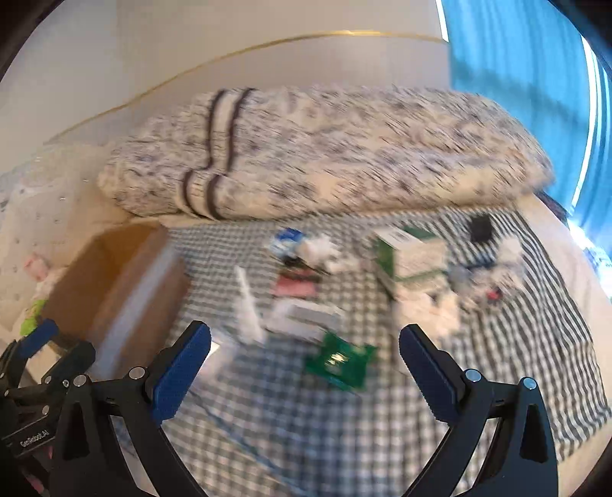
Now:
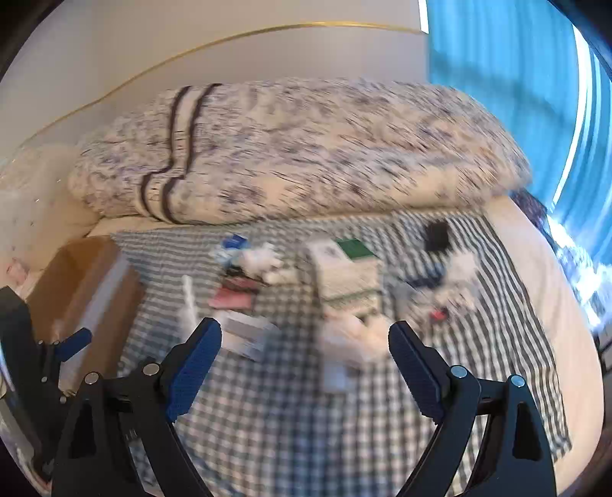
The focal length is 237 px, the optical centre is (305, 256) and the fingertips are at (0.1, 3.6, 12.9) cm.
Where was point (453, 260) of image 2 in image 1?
[502, 243]
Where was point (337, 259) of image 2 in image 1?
[407, 241]
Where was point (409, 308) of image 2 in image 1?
[470, 288]
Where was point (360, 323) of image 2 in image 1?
[432, 301]
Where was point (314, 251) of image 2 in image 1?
[384, 236]
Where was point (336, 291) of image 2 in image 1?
[408, 270]
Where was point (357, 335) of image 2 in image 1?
[433, 311]
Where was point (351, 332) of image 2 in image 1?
[427, 309]
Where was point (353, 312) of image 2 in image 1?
[424, 291]
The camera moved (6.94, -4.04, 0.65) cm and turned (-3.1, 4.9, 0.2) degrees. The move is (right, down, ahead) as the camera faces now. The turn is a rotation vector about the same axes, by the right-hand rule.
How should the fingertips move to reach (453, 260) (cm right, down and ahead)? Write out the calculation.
In image 1: (502, 243)
Lens distortion: too large to triangulate
Depth ≈ 27.8 cm
Right of the camera ≈ 20.2 cm
Down from the camera ≈ 0.5 cm
Offset = (right, down, depth) - fingertips = (20.2, 0.5, 27.8) - (0.1, 3.6, 12.9) = (20.1, -3.1, 14.9) cm
Between the fingers? no
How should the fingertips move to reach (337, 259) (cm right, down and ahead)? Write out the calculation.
In image 1: (407, 241)
Lens distortion: too large to triangulate
Depth ≈ 28.6 cm
Right of the camera = (x - centre x) × depth / focal length = (337 - 305) × 28.6 / 237 = 3.9 cm
Down from the camera = (y - centre y) × depth / focal length = (259 - 256) × 28.6 / 237 = 0.4 cm
Offset = (right, down, depth) - fingertips = (3.9, 0.4, 28.6) - (0.1, 3.6, 12.9) = (3.8, -3.2, 15.7) cm
Between the fingers? no
